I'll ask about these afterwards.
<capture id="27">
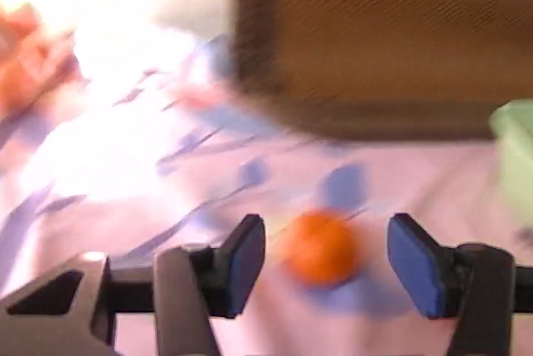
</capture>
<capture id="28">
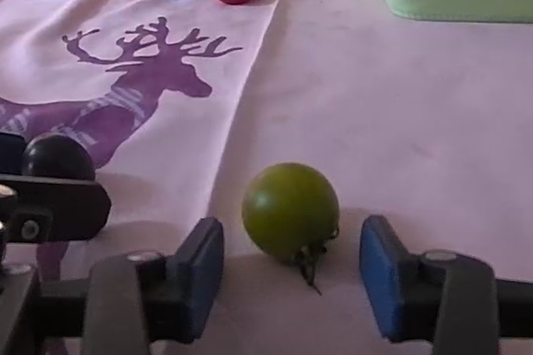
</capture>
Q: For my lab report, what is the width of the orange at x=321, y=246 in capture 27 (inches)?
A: 1.5 inches.
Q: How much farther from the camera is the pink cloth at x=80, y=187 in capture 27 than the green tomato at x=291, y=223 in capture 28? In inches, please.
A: 3.0 inches.
